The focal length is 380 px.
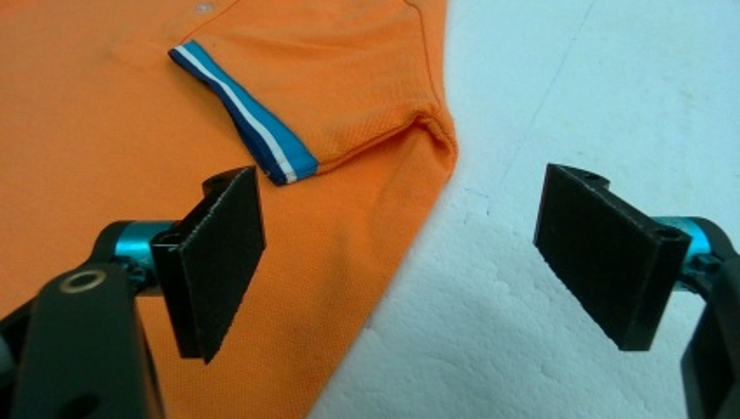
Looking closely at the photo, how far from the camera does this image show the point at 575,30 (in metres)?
0.236

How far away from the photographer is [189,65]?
0.681 feet

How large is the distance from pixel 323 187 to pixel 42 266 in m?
0.107

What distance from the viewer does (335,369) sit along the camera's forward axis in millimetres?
115

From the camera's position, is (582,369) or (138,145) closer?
(582,369)

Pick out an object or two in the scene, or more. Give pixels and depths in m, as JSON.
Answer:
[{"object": "folded cuff", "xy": [243, 112], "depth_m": 0.176}]

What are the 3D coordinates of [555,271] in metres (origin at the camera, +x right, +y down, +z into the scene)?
(0.050, 0.016, 0.101)

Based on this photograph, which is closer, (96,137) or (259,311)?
(259,311)

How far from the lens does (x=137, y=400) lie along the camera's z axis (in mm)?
44

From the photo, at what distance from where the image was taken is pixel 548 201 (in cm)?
10.3

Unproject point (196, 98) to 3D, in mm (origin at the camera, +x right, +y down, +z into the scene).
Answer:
(-90, -58, 197)

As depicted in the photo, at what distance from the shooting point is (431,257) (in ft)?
0.453

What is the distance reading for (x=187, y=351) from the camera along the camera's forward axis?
75 mm

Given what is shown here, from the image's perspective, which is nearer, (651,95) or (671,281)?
(671,281)

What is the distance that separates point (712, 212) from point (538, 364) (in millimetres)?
98

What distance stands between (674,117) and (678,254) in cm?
15.2

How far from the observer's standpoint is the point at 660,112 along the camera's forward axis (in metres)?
0.183

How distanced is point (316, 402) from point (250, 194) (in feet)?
0.206
